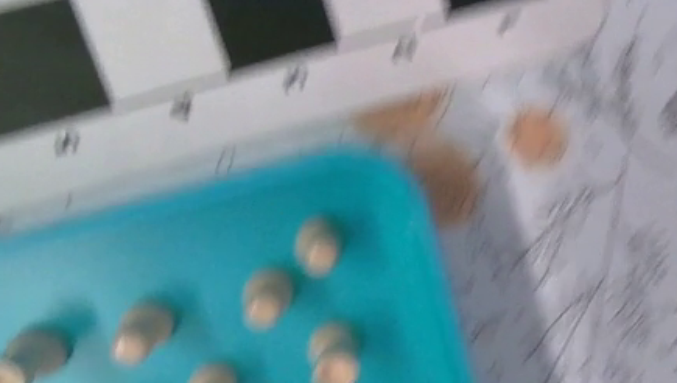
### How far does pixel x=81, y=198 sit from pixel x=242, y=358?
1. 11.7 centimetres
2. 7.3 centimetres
2

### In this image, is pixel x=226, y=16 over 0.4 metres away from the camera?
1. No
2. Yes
1

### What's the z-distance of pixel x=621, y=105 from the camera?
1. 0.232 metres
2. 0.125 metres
1

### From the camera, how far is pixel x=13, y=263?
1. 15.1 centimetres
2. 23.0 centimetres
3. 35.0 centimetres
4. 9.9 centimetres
2

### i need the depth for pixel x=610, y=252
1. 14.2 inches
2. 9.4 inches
2

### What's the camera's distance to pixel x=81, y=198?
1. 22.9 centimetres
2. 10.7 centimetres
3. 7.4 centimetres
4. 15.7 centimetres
1

